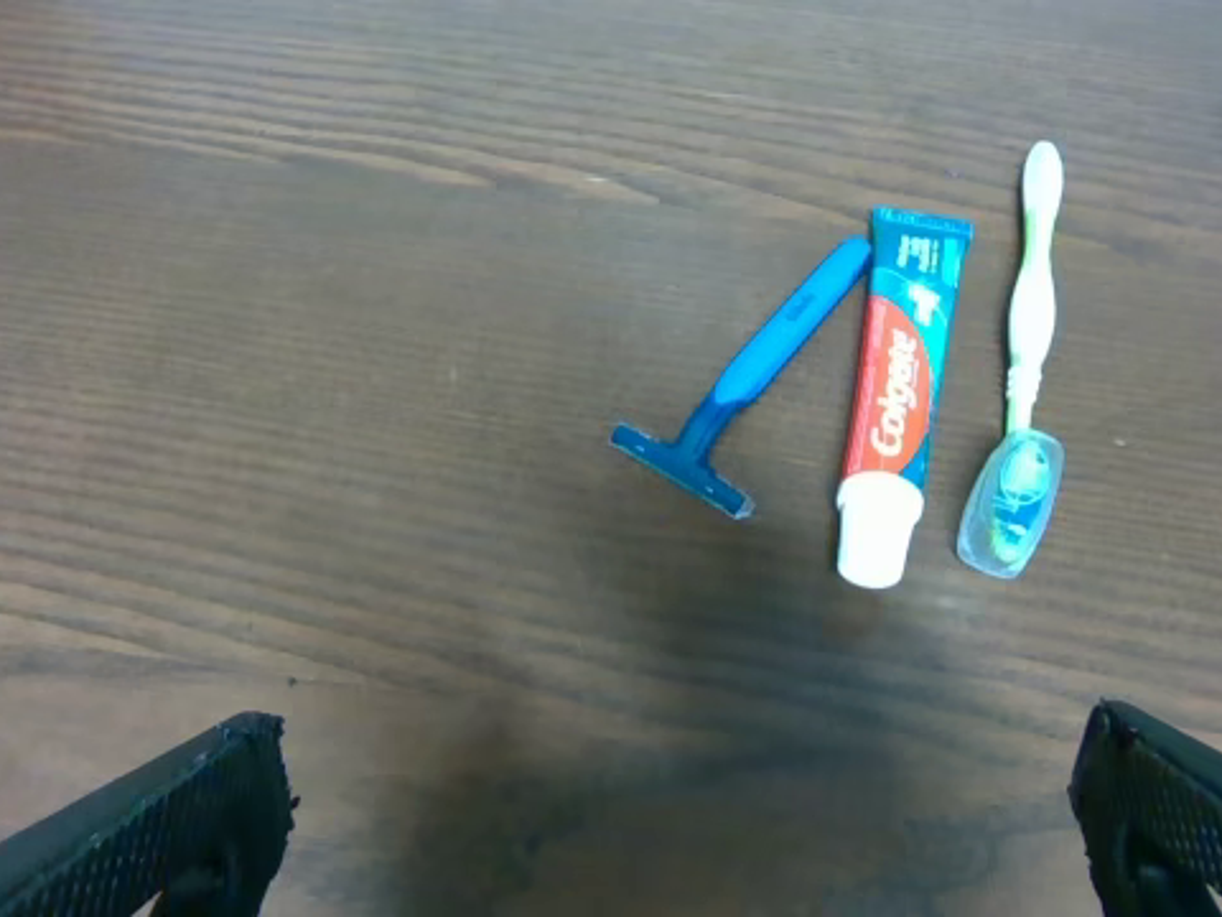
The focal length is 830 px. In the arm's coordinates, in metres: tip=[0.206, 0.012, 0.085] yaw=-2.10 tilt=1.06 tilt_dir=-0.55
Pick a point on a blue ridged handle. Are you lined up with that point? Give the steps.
Blue ridged handle: at (770, 352)
Going straight down, the gripper lands at: (635, 876)
Offset right in the picture ≈ 0.034 m
Offset up in the picture ≈ 0.134 m
Picture right, in the arm's axes = (cos(yaw), sin(yaw)) = (cos(-2.10), sin(-2.10)) = (-0.505, -0.863)
Picture up, in the arm's axes = (-sin(yaw), cos(yaw)) = (0.863, -0.505)
Move = offset right × picture right + offset up × picture up = 0.034 × (-0.505, -0.863) + 0.134 × (0.863, -0.505) = (0.098, -0.097) m
Goal = tip + move = (0.206, 0.012) + (0.098, -0.097) = (0.304, -0.085) m
Distance to move = √(0.098² + (-0.097)²) = 0.138 m
Lined up (within 0.02 m)? 0.138 ≥ 0.02, so no
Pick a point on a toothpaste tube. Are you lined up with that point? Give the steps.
Toothpaste tube: at (922, 243)
Going straight down, the gripper lands at: (635, 876)
Offset right in the picture ≈ 0.088 m
Offset up in the picture ≈ 0.187 m
Picture right, in the arm's axes = (cos(yaw), sin(yaw)) = (cos(-2.10), sin(-2.10)) = (-0.505, -0.863)
Picture up, in the arm's axes = (-sin(yaw), cos(yaw)) = (0.863, -0.505)
Move = offset right × picture right + offset up × picture up = 0.088 × (-0.505, -0.863) + 0.187 × (0.863, -0.505) = (0.117, -0.170) m
Goal = tip + move = (0.206, 0.012) + (0.117, -0.170) = (0.323, -0.158) m
Distance to move = √(0.117² + (-0.170)²) = 0.206 m
Lined up (within 0.02 m)? 0.206 ≥ 0.02, so no
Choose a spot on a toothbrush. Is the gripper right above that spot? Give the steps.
Toothbrush: at (1011, 497)
Going straight down, the gripper lands at: (635, 876)
Offset right in the picture ≈ 0.092 m
Offset up in the picture ≈ 0.085 m
Picture right, in the arm's axes = (cos(yaw), sin(yaw)) = (cos(-2.10), sin(-2.10)) = (-0.505, -0.863)
Picture up, in the arm's axes = (-sin(yaw), cos(yaw)) = (0.863, -0.505)
Move = offset right × picture right + offset up × picture up = 0.092 × (-0.505, -0.863) + 0.085 × (0.863, -0.505) = (0.027, -0.122) m
Goal = tip + move = (0.206, 0.012) + (0.027, -0.122) = (0.233, -0.110) m
Distance to move = √(0.027² + (-0.122)²) = 0.125 m
Lined up (within 0.02 m)? 0.125 ≥ 0.02, so no
